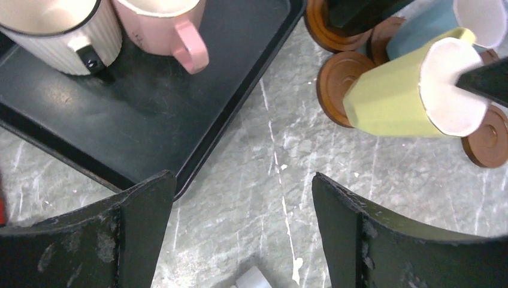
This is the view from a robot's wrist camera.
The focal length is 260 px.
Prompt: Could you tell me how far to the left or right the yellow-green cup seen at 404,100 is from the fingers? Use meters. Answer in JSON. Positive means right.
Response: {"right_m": 0.134}

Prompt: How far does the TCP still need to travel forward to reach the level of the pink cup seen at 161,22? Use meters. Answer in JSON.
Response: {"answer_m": 0.124}

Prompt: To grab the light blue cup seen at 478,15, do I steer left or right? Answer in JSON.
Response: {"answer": "right"}

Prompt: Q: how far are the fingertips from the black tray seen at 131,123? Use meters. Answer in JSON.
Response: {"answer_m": 0.196}

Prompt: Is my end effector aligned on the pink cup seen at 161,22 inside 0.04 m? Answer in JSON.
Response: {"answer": false}

